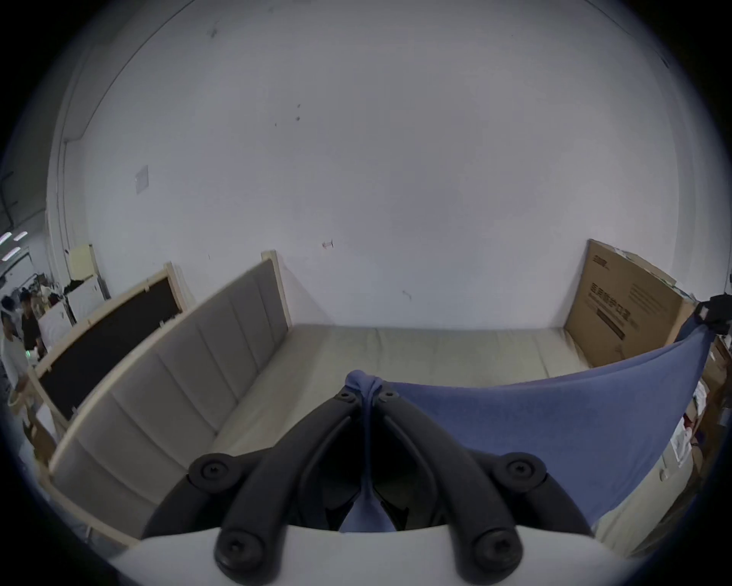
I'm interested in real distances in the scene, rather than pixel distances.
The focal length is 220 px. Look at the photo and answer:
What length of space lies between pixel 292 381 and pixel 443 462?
2.572 ft

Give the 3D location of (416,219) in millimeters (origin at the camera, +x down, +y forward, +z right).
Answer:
(-286, 788, 191)

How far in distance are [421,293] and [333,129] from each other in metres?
0.767

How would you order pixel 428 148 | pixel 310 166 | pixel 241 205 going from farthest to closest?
pixel 241 205, pixel 310 166, pixel 428 148

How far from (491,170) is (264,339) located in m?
1.120

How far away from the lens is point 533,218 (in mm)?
694

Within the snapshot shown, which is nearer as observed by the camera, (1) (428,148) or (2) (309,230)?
(1) (428,148)

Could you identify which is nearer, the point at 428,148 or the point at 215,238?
the point at 428,148

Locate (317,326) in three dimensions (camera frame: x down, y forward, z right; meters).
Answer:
(0.160, 1.038, -0.242)

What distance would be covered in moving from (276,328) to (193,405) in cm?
51.7

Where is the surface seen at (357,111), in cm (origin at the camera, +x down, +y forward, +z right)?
(-68.2, 62.6, -3.2)

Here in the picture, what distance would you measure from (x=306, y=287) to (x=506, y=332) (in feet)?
3.214

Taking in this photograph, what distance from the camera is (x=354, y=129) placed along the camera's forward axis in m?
0.662

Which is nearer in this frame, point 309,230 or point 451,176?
point 451,176

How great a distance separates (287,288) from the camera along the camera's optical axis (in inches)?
39.52

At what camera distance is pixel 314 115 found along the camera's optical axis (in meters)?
0.647

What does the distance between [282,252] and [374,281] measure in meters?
0.433

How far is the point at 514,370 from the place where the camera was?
67.8cm

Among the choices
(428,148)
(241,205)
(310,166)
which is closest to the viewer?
(428,148)

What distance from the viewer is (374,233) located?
0.836m

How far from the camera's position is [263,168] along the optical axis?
0.762 meters

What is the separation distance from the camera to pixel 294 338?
3.151 feet

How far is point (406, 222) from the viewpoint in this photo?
2.619ft
